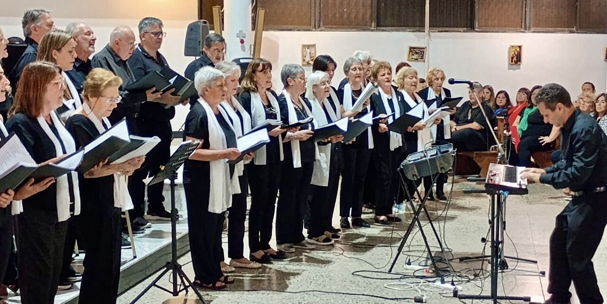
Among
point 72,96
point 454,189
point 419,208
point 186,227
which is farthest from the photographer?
point 454,189

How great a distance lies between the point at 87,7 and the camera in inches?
373

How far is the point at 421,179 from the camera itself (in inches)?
274

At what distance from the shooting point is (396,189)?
688cm

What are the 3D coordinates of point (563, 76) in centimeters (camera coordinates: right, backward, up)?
(415, -1069, 120)

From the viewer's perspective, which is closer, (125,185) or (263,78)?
(125,185)

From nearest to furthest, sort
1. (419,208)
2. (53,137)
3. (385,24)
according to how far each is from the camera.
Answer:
(53,137) < (419,208) < (385,24)

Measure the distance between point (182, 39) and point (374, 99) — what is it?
14.8ft

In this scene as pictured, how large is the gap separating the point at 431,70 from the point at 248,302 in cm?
443

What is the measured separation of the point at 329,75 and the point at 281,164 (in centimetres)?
107

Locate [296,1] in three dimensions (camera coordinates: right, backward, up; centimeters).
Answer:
(-11, -1041, 234)

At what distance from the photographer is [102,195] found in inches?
129

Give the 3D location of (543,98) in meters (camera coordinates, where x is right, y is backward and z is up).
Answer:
(1.37, -3.82, 0.30)

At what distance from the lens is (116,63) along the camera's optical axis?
4.71 m

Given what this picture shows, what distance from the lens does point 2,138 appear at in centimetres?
292

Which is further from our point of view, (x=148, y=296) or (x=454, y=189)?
(x=454, y=189)

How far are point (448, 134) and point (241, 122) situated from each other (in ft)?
12.7

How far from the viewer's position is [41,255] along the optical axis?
9.71 feet

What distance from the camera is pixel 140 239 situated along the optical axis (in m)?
4.97

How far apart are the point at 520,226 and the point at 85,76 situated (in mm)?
4221

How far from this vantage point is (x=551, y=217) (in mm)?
6789

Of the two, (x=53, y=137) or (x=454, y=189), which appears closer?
(x=53, y=137)

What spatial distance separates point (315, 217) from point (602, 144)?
252 centimetres
